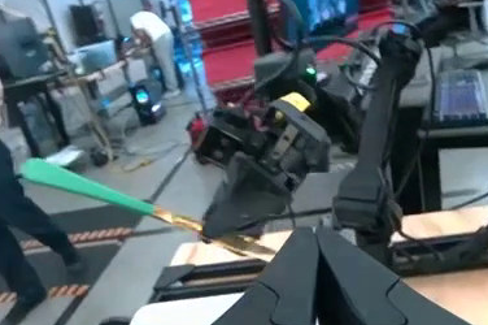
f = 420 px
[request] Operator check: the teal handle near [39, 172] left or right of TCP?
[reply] Left
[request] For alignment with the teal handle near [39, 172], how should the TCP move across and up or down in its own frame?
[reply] Left by 0.193 m / down by 0.053 m
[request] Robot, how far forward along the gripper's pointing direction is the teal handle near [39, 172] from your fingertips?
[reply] 0.202 m
